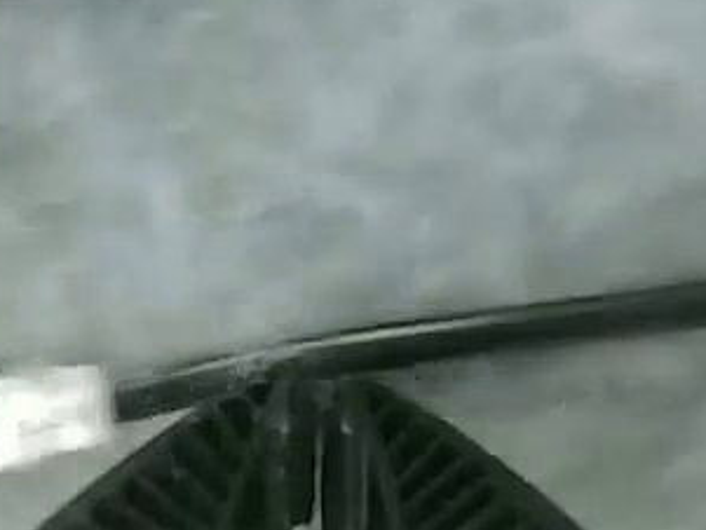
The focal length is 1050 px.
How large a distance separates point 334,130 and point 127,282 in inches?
1.12

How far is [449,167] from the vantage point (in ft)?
0.376

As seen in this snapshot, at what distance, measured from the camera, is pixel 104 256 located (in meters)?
0.118

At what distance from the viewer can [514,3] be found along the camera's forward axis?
0.110 m

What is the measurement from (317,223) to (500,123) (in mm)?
23

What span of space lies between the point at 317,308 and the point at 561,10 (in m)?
0.042

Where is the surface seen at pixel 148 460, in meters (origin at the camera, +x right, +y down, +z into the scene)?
(-0.020, 0.019, 0.105)

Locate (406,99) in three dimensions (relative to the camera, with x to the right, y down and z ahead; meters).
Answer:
(0.006, -0.018, 0.113)

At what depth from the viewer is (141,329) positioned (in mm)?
120

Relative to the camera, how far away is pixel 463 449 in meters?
0.109

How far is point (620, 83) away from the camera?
112 mm

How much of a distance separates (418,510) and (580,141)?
0.043 meters

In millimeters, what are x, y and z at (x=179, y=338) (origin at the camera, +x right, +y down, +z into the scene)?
(-19, 8, 120)

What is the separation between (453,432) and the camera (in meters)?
0.111

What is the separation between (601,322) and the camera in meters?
0.119

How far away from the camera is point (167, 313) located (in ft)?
0.391

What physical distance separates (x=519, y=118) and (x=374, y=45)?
18mm

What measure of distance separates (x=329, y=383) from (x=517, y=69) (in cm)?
4.1
